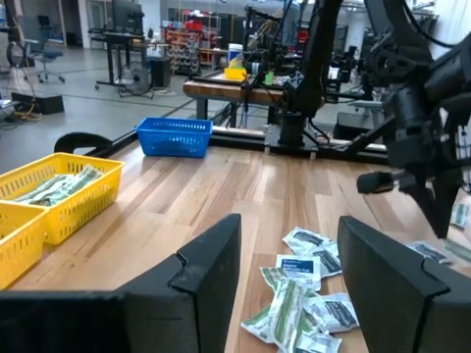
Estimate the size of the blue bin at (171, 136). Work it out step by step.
True size ≈ 14.3 cm
Edge pixels: (138, 135), (209, 138)
Size in pixels = √((209 − 138)² + (138 − 135)²) = 71 px
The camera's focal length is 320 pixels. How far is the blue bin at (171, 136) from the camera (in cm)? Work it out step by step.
Depth = focal length × true size / size in pixels = 320 × 14.3 / 71 = 64.5 cm
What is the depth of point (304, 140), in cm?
77.5
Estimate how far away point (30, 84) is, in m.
3.604
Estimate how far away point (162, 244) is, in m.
0.394
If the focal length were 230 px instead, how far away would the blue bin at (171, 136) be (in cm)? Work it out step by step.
Depth = focal length × true size / size in pixels = 230 × 14.3 / 71 = 46.3 cm
